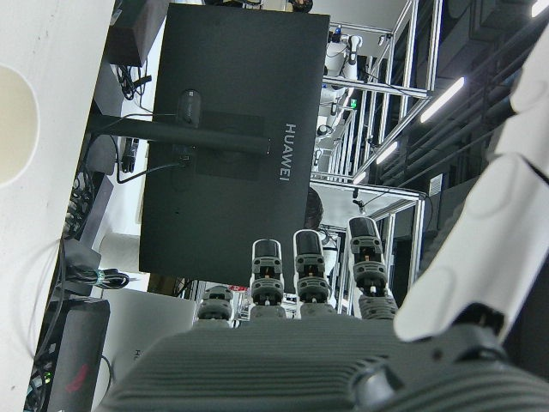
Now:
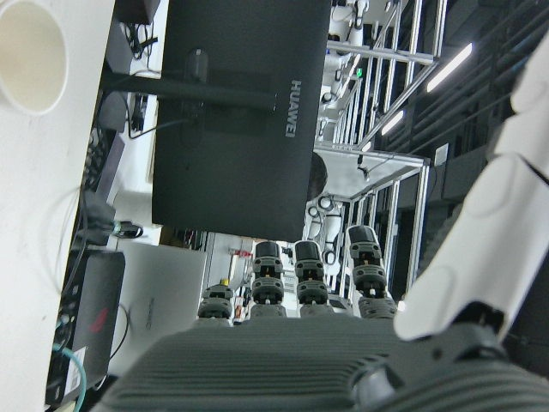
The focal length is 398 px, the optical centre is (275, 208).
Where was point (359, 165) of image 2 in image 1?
[355, 198]
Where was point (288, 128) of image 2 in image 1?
[282, 171]
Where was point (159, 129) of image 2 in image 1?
[149, 172]
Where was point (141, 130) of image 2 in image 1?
[130, 172]
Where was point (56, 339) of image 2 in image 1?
[27, 406]
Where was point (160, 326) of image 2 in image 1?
hidden
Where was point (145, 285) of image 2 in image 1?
[131, 334]
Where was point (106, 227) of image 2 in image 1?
[89, 279]
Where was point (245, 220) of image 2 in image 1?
[238, 267]
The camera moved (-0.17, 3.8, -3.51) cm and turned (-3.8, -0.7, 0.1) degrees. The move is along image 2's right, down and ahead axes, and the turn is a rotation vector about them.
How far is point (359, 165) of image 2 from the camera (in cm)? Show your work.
In image 1: (355, 198)
Lens distortion: small
Without the rotation = (355, 198) rotated by (3.8, 0.7, -0.1) degrees = (360, 171)
Shift in y = 171 - 165 = 6 px, too small to triangulate
Depth by eye ≈ 229.6 cm
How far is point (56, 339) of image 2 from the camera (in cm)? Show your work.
In image 1: (27, 406)
Lens distortion: small
Without the rotation = (27, 406) rotated by (3.8, 0.7, -0.1) degrees = (41, 373)
Shift in y = 373 - 339 = 34 px
Pixels from centre = 373 - 208 = 165 px
Depth = (focal length · move down - pixels from centre · move ahead) / shift = (398 · 3.8 - 165 · (-3.51)) / 34 = (1512.4 - (-579.15)) / 34 = 2091.55 / 34 = 61.5 cm
